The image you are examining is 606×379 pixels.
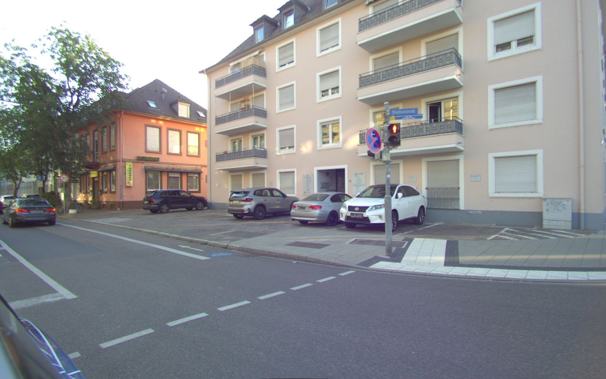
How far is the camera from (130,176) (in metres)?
27.1

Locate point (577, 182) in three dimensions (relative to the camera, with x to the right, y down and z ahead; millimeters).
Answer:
(9668, -188, 10892)

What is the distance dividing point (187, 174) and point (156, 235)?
1963 centimetres

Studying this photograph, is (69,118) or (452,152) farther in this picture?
(69,118)

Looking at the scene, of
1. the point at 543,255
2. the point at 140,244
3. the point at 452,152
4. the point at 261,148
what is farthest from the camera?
the point at 261,148

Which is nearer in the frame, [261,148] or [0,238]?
[0,238]

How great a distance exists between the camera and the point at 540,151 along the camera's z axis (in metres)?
11.6

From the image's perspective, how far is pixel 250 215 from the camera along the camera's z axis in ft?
50.6

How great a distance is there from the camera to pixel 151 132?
28782mm

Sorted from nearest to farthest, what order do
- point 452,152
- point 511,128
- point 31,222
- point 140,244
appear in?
point 140,244 → point 511,128 → point 452,152 → point 31,222

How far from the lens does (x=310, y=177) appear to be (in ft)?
61.8

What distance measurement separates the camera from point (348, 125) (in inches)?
669

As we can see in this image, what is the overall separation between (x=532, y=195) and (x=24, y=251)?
54.6 feet

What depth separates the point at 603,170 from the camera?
10470mm

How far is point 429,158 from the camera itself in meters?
14.2

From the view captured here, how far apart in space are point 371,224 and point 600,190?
768cm

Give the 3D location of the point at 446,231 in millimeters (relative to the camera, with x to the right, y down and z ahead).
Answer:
(5150, 1463, 10957)

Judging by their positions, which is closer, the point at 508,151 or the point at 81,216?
the point at 508,151

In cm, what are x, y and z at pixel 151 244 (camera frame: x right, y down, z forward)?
(-477, 177, 1025)

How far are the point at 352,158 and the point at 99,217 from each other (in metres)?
18.3

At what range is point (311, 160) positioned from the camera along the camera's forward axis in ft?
61.4

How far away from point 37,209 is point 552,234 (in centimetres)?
2113

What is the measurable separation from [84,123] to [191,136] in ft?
29.4
